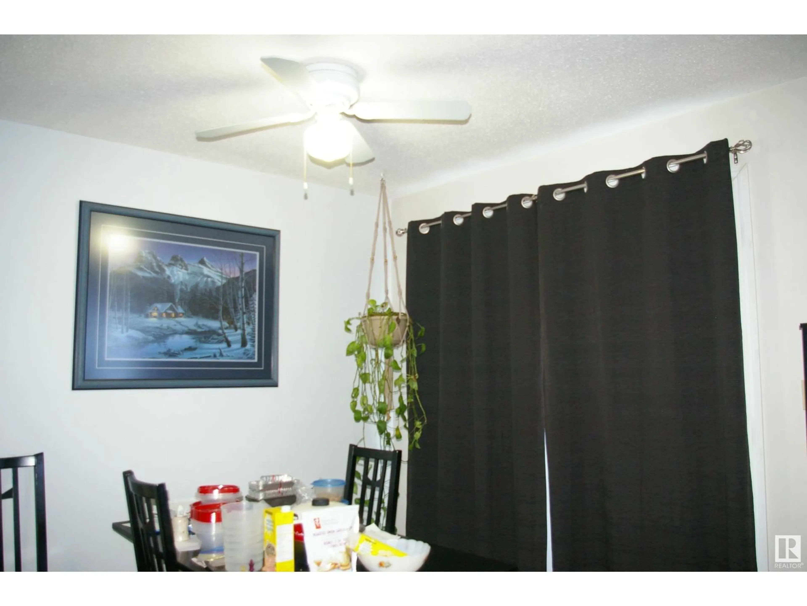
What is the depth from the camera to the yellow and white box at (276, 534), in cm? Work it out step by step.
Edges: (279, 506), (278, 571)
True size across the view ~ 19.0 cm
Apparent size = sqrt((279 - 278)**2 + (571 - 506)**2) = 65 px
Focal length ~ 610 px
Depth = focal length * true size / apparent size = 610 * 19.0 / 65 = 178.3 cm
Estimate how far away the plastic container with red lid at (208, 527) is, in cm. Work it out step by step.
Edges: (205, 503), (207, 554)
True size across the view ~ 16.9 cm
Apparent size = sqrt((207 - 205)**2 + (554 - 503)**2) = 51 px
Depth = focal length * true size / apparent size = 610 * 16.9 / 51 = 202.1 cm
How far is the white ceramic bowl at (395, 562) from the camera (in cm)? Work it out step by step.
Edges: (355, 552), (429, 552)
True size across the view ~ 21.2 cm
Apparent size = 429 - 355 = 74 px
Depth = focal length * true size / apparent size = 610 * 21.2 / 74 = 174.8 cm
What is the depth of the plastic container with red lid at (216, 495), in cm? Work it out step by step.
Edges: (195, 494), (242, 493)
True size across the view ~ 18.1 cm
Apparent size = sqrt((242 - 195)**2 + (494 - 493)**2) = 47 px
Depth = focal length * true size / apparent size = 610 * 18.1 / 47 = 234.9 cm
